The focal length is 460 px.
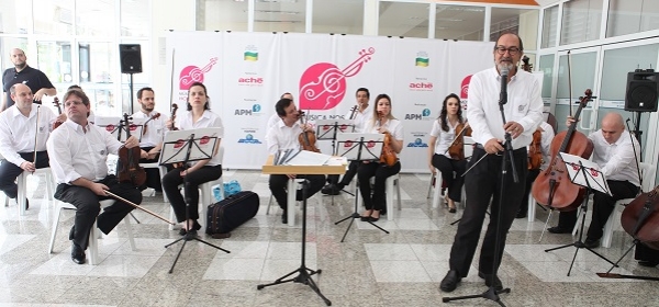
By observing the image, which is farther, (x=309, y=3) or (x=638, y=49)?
(x=309, y=3)

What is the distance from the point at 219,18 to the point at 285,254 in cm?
565

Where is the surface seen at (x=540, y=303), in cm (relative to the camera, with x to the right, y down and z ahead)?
(132, 94, 287)

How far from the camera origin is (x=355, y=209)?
15.2 ft

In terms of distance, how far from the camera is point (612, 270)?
3457 millimetres

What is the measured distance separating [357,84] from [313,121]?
1015mm

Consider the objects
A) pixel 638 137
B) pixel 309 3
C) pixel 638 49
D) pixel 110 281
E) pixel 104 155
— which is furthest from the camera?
pixel 309 3

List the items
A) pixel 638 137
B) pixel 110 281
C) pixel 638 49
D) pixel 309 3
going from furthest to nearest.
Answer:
pixel 309 3 > pixel 638 49 > pixel 638 137 > pixel 110 281

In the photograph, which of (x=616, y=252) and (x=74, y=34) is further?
(x=74, y=34)

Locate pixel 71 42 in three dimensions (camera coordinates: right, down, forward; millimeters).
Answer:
(-4802, -2079, 8555)

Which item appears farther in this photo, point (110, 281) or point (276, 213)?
point (276, 213)

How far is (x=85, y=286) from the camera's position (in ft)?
9.65

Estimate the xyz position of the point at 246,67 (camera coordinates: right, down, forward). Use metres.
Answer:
(-1.30, -1.35, 7.18)

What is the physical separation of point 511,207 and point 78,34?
854 centimetres

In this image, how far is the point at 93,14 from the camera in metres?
8.55

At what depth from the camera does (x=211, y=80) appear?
7137mm

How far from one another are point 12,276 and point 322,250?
2.17 metres

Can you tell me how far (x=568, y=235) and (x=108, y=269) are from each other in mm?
4021

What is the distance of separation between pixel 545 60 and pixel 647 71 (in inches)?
144

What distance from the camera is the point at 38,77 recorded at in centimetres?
552

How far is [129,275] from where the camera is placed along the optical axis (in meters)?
3.14

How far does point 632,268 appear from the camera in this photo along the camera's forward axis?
354 cm

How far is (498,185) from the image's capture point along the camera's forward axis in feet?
9.26
